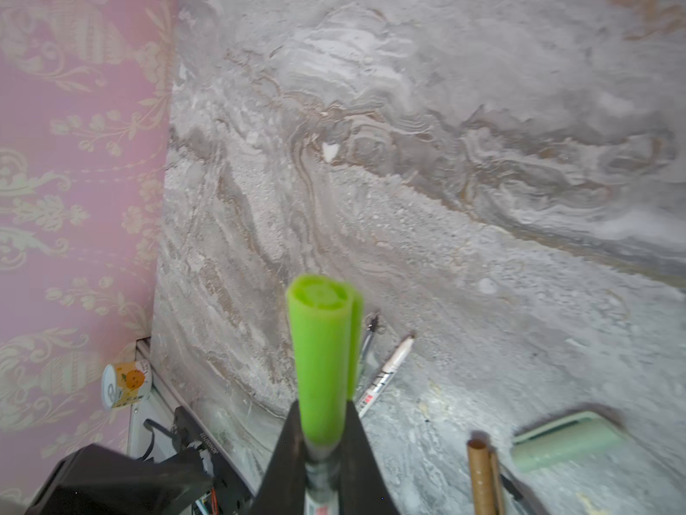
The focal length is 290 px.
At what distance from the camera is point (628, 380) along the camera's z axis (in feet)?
0.558

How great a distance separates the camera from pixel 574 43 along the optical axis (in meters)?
0.178

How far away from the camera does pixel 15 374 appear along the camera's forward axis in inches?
17.60

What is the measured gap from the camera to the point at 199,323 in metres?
0.434

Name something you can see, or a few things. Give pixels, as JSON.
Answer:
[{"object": "cap", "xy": [320, 356]}]

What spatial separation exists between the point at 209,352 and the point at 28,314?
33.0 centimetres

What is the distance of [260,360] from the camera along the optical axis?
13.76 inches

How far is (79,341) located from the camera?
20.01 inches

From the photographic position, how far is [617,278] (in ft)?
0.561

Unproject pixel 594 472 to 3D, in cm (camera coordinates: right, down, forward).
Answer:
(14.2, 11.4, 17.9)

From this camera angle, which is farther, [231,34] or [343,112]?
[231,34]

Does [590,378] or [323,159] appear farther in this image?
[323,159]

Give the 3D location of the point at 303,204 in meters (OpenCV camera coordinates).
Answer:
(-0.043, -0.053, 0.303)

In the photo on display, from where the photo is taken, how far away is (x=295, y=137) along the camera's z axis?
30.9 cm

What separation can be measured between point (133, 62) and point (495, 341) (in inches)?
26.22

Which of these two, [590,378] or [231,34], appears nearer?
[590,378]

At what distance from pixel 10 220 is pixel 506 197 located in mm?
651

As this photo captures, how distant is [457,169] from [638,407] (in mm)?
161
